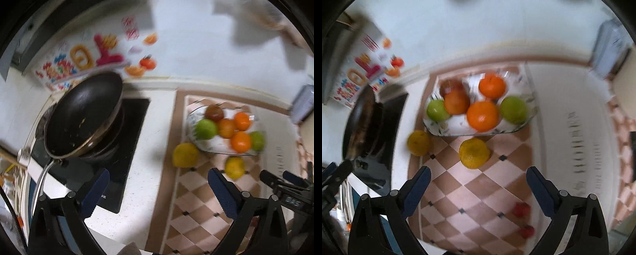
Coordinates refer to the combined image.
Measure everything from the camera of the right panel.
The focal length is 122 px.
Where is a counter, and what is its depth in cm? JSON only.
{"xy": [557, 98], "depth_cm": 23.9}
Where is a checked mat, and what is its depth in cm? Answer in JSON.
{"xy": [479, 196], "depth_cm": 22.3}
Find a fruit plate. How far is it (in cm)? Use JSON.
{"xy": [447, 125], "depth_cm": 28.3}
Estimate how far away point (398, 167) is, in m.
0.302
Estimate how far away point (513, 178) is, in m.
0.217
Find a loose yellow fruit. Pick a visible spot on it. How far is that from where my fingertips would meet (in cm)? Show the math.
Where the fingertips would meet: at (479, 166), depth ~ 12.9 cm
Loose yellow fruit: at (474, 153), depth ~ 20.4 cm
Ahead = object depth - fingertip depth = 20.4 - 12.9 = 7.5 cm
Right of the fingertips ~ -0.8 cm
Down from the fingertips ~ -0.2 cm
Straight-line distance = sqrt(ahead**2 + right**2 + down**2) = sqrt(7.5**2 + (-0.8)**2 + (-0.2)**2) = 7.5 cm
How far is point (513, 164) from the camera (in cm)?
22.6
